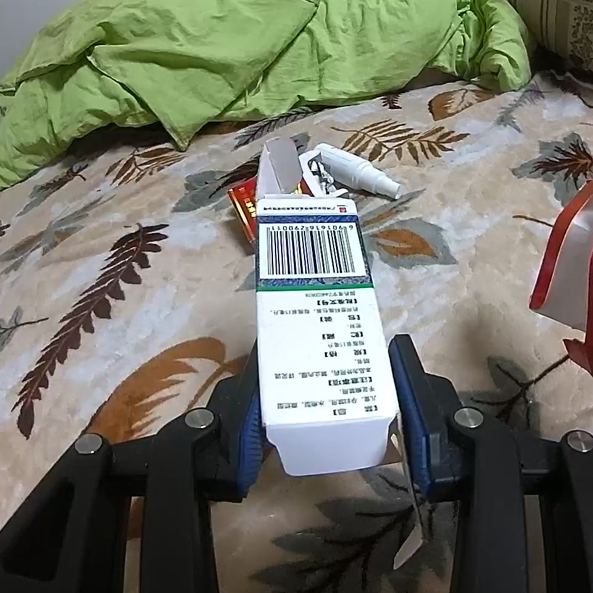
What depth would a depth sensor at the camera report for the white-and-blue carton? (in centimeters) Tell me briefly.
Maybe 10.3 centimeters.
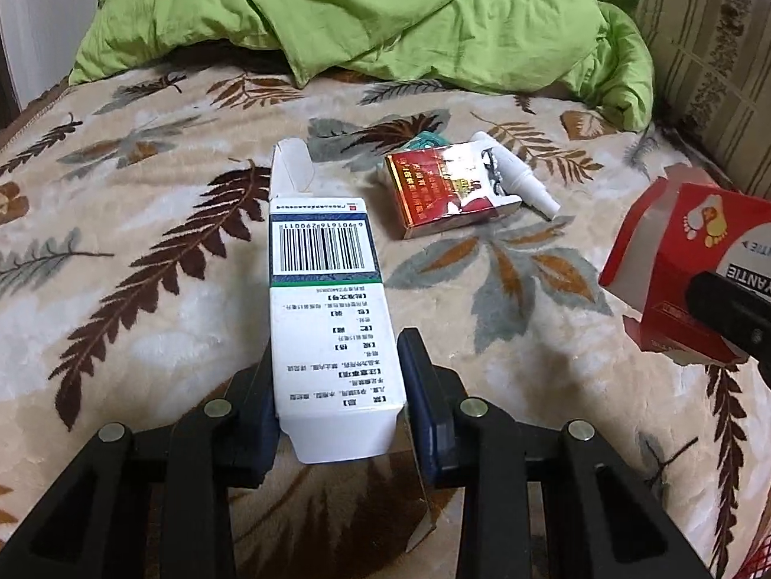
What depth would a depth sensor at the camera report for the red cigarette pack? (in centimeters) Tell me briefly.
Maybe 23.5 centimeters.
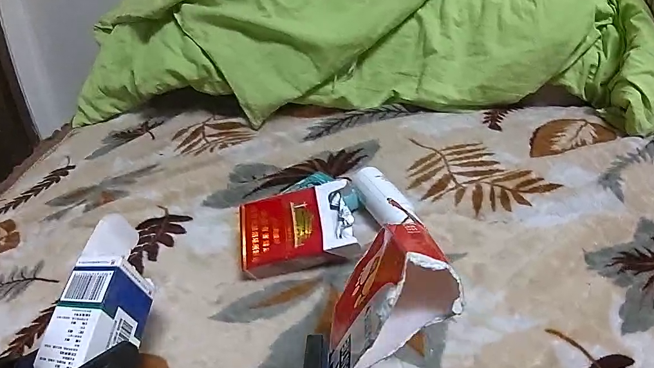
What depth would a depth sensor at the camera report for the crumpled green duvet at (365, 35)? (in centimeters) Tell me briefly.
Maybe 49.8 centimeters.
